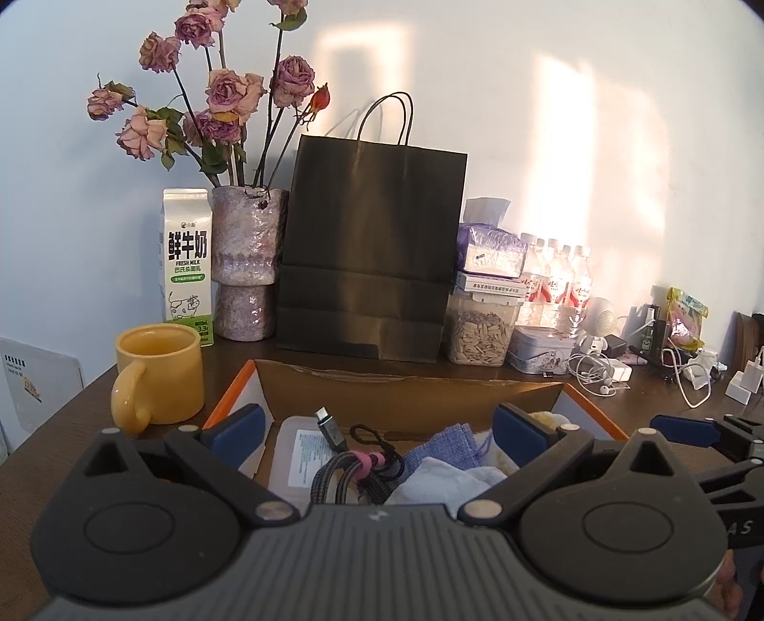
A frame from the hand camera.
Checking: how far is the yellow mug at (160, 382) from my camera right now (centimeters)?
29 centimeters.
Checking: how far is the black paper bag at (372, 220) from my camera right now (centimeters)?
51 centimeters.
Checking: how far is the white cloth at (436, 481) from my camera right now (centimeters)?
21 centimeters.
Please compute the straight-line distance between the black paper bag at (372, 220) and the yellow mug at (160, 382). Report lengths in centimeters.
36 centimeters.
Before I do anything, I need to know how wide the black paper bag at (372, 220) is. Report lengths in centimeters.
25 centimeters.
